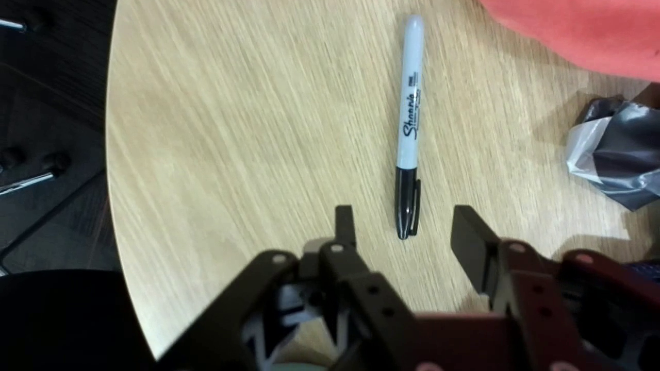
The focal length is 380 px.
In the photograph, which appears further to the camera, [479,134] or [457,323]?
[479,134]

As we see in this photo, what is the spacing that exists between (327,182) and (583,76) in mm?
156

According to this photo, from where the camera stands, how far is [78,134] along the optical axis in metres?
1.084

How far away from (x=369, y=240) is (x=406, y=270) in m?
0.035

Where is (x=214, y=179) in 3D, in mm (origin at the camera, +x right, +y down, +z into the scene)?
(-80, -5, 254)

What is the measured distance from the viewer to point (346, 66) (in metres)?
0.218

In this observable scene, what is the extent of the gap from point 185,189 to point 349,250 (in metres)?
0.172

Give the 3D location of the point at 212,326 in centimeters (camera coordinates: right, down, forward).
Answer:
(-2.8, 3.3, 8.9)

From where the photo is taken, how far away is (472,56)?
0.208 metres

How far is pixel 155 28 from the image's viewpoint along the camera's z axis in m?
0.222

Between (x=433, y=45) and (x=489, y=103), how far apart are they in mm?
46

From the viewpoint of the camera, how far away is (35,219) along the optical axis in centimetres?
120.3

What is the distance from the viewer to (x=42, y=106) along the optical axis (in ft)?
3.485

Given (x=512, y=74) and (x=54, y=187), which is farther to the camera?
(x=54, y=187)

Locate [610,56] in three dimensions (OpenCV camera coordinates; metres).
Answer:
(0.135, -0.063, 0.184)

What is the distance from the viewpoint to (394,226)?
0.253 m

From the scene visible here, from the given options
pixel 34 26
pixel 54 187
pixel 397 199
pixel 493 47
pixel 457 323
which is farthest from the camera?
pixel 54 187

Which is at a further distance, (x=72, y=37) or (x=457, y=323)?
(x=72, y=37)

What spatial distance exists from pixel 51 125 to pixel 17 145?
139 mm

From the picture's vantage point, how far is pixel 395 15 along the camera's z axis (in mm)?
205

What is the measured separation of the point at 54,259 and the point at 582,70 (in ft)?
4.989

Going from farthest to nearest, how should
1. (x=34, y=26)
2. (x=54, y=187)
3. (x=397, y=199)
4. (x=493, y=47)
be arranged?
(x=54, y=187) → (x=34, y=26) → (x=397, y=199) → (x=493, y=47)

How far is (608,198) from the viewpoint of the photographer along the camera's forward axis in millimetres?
229
